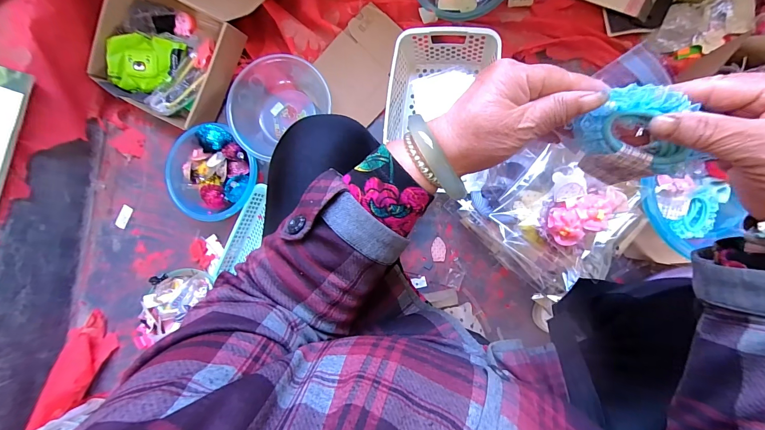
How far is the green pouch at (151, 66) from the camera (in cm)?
79.1
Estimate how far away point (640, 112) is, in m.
0.222
